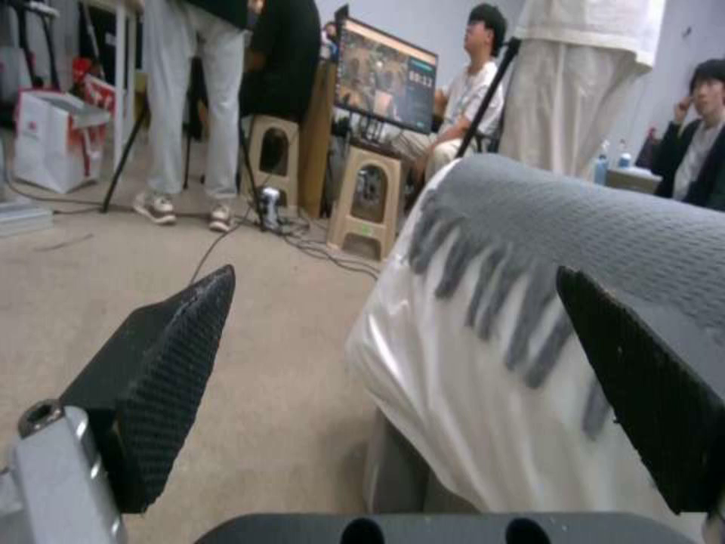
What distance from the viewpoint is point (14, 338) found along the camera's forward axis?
74.9 centimetres

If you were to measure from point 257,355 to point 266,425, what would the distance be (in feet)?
0.682

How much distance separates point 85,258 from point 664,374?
134.7 cm

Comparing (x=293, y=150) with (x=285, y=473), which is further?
(x=293, y=150)

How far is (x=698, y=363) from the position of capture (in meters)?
0.077

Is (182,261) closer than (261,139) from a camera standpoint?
Yes

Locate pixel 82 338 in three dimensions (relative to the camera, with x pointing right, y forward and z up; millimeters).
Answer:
(-630, 803, -117)

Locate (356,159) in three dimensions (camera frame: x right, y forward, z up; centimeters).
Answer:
(-4.9, 167.2, 37.2)

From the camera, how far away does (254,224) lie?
1.703m

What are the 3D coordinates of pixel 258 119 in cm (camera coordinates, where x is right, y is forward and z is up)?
(-55.4, 187.5, 57.5)

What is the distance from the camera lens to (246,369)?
35.07 inches

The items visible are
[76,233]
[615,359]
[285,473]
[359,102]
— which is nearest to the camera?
[615,359]

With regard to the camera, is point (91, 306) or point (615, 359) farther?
point (91, 306)

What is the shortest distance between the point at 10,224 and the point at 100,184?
0.538 metres

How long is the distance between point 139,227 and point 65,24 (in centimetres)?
133.5

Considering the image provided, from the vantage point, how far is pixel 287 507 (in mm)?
644

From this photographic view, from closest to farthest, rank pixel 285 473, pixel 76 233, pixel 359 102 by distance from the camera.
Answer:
pixel 285 473 < pixel 76 233 < pixel 359 102

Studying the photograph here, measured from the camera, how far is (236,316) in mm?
1064

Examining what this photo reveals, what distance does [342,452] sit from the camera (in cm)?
77.2

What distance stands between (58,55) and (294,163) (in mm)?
1343

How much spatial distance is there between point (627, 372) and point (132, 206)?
170.8 cm

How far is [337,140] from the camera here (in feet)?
6.479

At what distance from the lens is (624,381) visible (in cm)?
9.3
